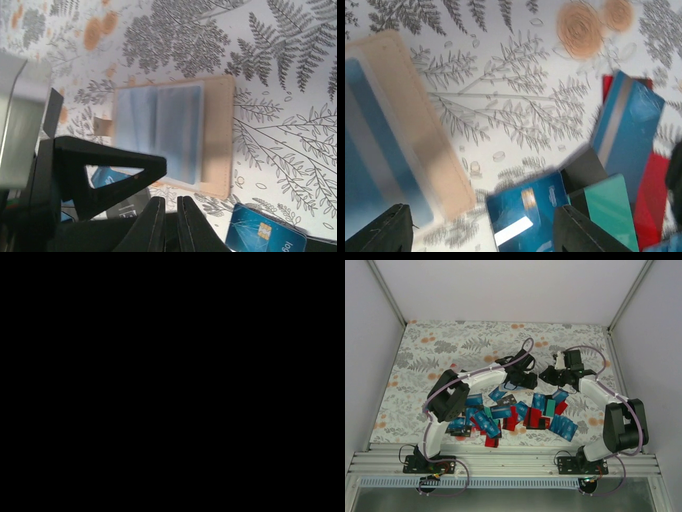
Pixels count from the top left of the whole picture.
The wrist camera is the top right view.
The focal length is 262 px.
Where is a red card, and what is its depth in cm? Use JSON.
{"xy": [653, 199], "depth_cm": 20.5}
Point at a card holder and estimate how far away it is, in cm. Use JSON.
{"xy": [421, 131], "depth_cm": 14.1}
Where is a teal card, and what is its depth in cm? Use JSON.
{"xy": [611, 213], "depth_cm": 18.6}
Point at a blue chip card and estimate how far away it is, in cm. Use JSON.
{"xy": [527, 218], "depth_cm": 16.2}
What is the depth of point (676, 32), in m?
0.220
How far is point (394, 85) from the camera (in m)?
0.136
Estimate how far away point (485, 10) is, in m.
0.155
